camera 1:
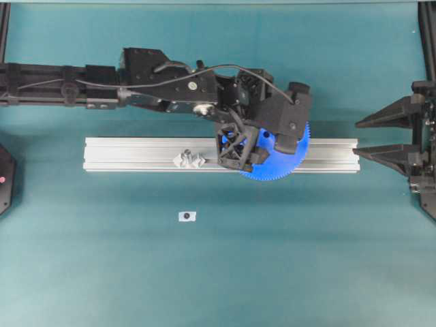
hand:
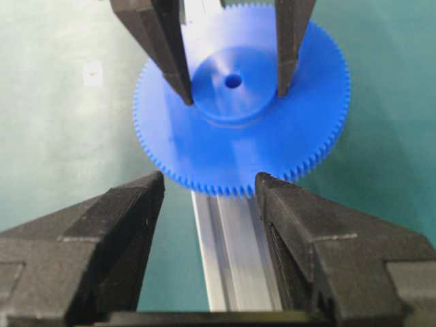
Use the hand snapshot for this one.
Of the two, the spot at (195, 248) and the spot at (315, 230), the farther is the spot at (195, 248).
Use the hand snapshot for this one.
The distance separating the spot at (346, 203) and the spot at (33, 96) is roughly 31.3 cm.
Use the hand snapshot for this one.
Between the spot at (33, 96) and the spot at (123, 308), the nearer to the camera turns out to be the spot at (123, 308).
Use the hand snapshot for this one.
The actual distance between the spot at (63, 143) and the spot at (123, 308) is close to 31.9 cm.
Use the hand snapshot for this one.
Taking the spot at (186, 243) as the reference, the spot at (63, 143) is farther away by 6.2 cm.
